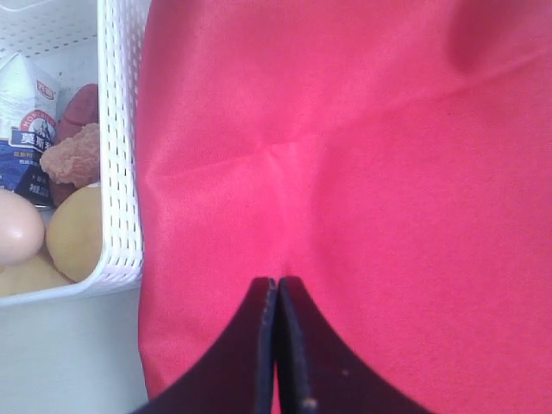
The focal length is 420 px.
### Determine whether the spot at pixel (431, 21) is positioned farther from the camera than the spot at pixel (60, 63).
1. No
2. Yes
1

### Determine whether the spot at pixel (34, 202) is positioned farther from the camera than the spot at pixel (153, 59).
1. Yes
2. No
1

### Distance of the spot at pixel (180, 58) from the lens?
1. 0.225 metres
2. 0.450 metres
1

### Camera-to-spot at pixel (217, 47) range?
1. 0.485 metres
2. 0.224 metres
2

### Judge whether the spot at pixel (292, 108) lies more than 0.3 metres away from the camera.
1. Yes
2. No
2

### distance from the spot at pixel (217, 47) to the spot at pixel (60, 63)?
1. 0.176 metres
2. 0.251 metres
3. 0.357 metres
1

